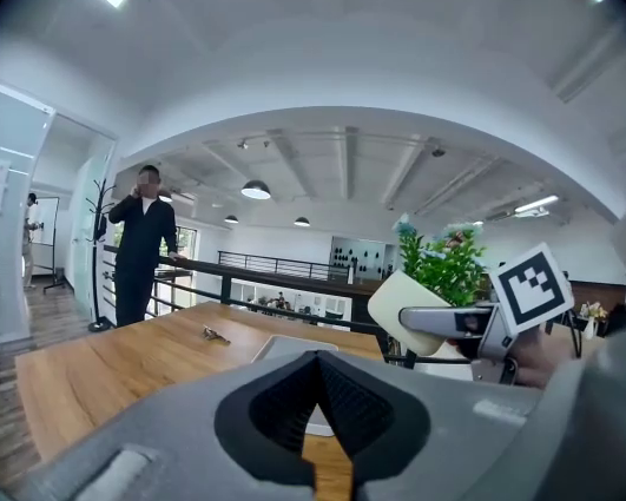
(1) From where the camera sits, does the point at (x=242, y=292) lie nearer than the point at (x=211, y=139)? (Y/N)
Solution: N
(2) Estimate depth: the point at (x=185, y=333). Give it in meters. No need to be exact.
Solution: 0.6
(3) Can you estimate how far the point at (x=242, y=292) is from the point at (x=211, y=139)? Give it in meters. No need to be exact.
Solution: 6.8
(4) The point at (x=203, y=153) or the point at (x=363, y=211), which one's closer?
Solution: point at (x=203, y=153)
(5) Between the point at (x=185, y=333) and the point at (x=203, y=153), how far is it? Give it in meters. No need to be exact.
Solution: 4.9
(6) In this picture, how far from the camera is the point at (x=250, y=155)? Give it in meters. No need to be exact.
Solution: 4.1
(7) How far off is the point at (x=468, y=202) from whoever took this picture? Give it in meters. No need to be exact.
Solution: 4.3
